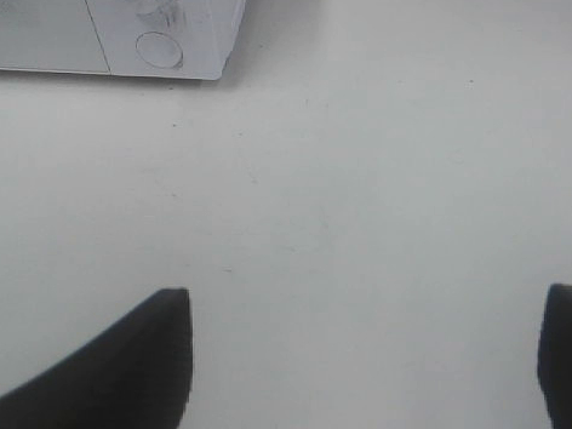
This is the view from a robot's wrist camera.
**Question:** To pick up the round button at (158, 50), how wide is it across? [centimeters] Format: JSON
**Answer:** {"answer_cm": 3.7}

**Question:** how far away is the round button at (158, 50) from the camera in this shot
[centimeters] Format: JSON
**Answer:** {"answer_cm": 49.8}

